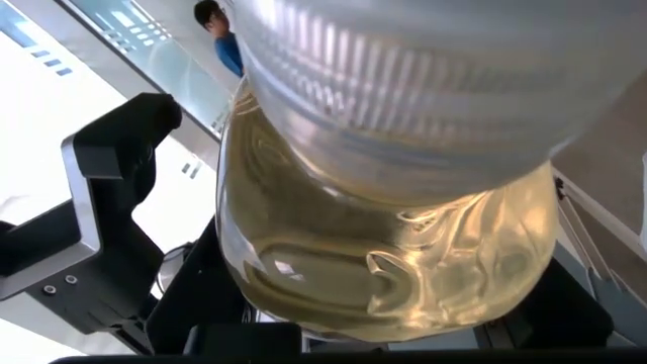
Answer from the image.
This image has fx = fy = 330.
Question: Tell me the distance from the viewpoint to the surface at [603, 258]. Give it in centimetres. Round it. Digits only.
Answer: 89

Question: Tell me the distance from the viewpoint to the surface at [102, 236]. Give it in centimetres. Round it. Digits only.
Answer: 20

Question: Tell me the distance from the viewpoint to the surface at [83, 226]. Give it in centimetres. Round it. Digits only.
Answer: 19

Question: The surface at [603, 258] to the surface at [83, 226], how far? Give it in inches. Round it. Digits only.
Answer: 46

